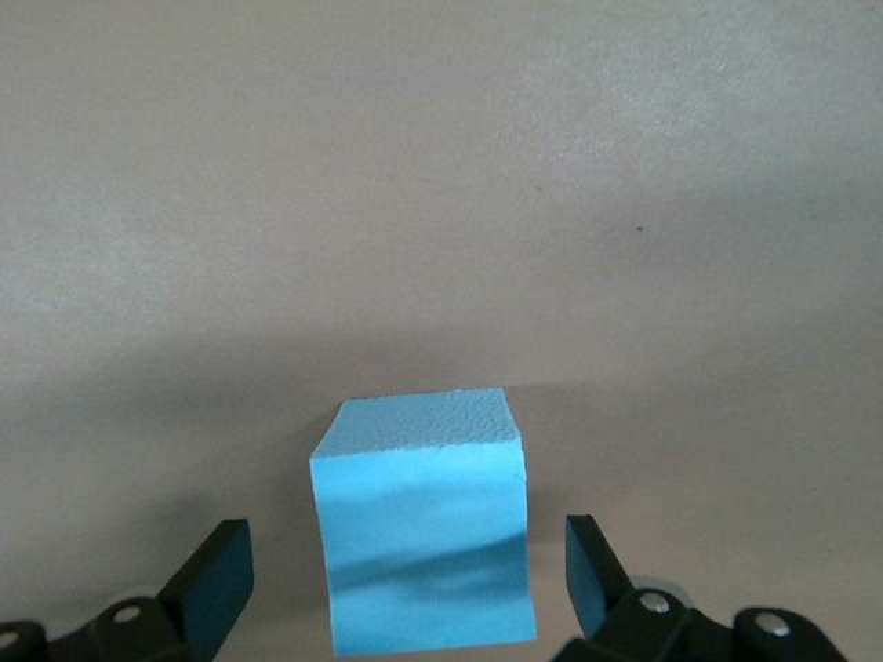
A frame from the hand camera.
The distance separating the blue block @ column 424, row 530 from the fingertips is 2.9 cm.
